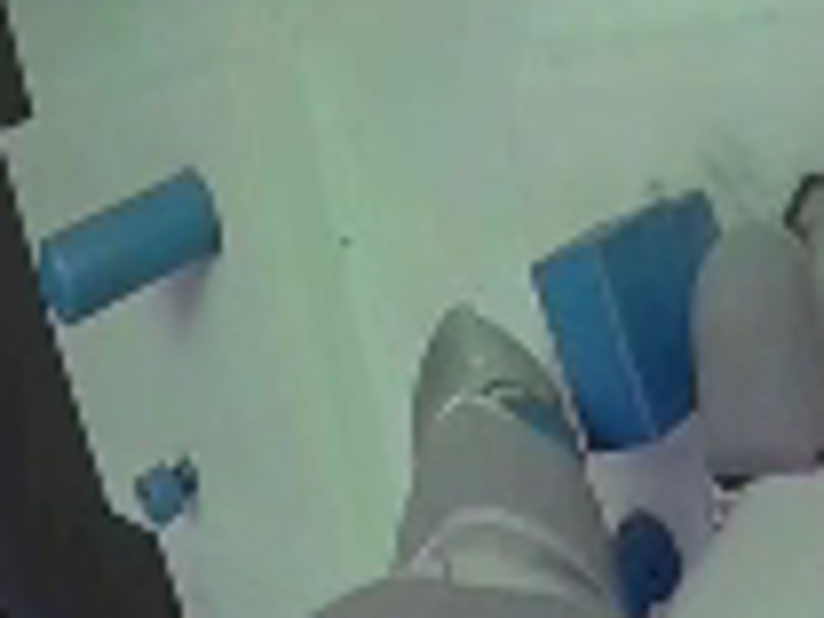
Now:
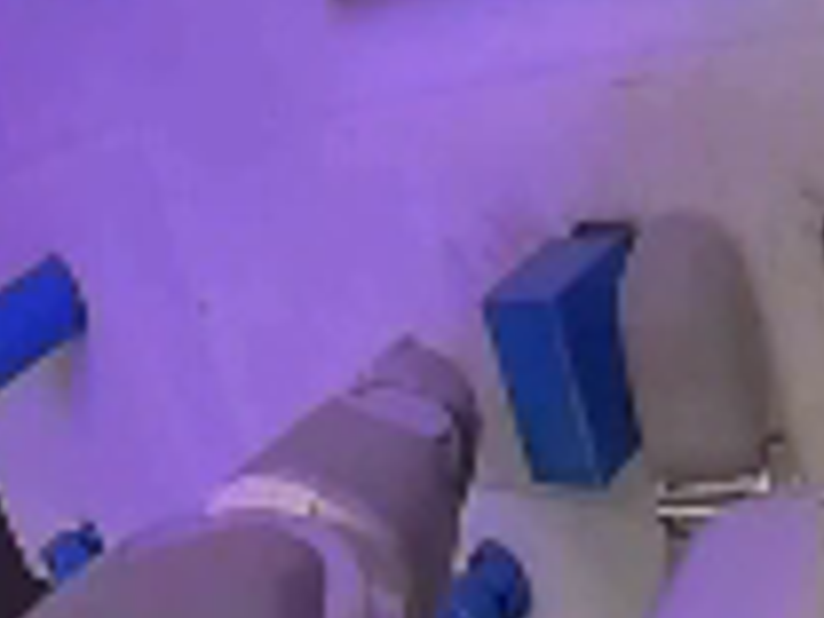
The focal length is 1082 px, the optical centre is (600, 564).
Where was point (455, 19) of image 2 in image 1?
out of view
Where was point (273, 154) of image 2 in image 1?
[458, 80]
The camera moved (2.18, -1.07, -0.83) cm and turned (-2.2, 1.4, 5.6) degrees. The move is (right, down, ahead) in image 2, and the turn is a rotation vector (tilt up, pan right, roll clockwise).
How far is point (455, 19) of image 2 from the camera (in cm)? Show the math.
Match in image 1: out of view, so can't triangulate
Depth by eye ≈ 13.9 cm
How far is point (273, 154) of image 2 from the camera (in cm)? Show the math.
Match in image 1: (458, 80)
Lens distortion: too large to triangulate
Depth by eye ≈ 17.2 cm
